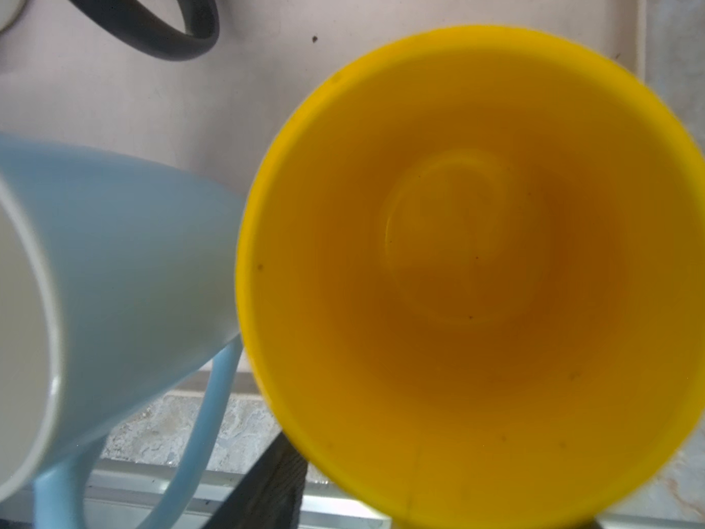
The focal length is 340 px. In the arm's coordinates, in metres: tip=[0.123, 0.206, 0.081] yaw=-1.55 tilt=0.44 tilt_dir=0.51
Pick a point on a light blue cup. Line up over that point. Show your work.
Light blue cup: pixel (113, 267)
Spot straight below the gripper: (430, 345)
Offset right in the picture ~ -0.063 m
Offset up in the picture ~ 0.047 m
Picture right, in the arm's axes = (cos(yaw), sin(yaw)) = (cos(-1.55), sin(-1.55)) = (0.021, -1.000)
Picture up, in the arm's axes = (-sin(yaw), cos(yaw)) = (1.000, 0.021)
Move = offset right * picture right + offset up * picture up = -0.063 * (0.021, -1.000) + 0.047 * (1.000, 0.021) = (0.046, 0.064) m
New position = tip + move = (0.123, 0.206) + (0.046, 0.064) = (0.169, 0.270) m
Length of the move = sqrt(0.046**2 + 0.064**2) = 0.079 m
Lined up already (within 0.02 m)? 0.079 >= 0.02, so no
